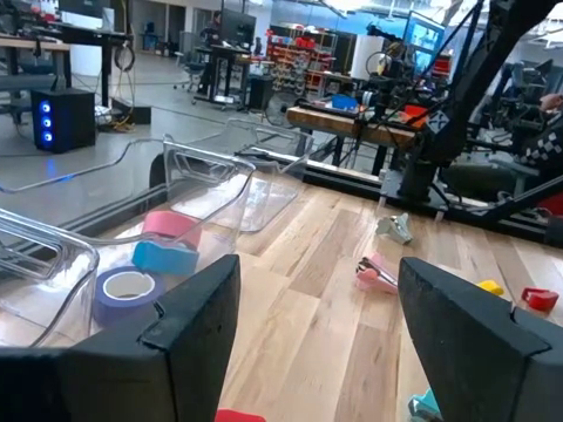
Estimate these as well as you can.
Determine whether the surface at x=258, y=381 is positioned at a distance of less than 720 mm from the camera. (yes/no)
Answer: Yes
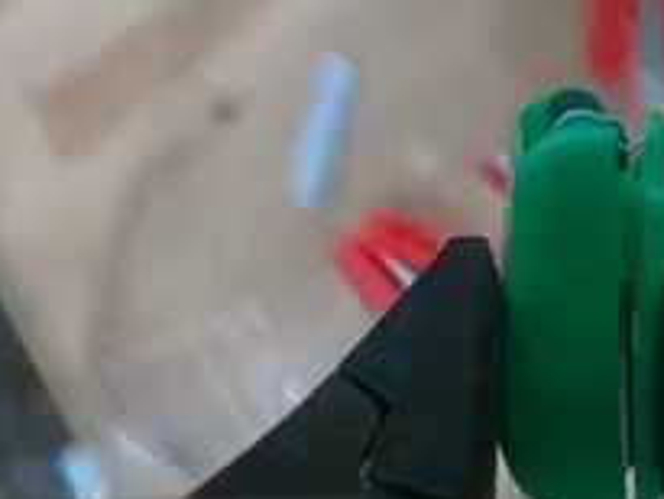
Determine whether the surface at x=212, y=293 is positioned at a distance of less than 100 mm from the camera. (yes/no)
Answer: No
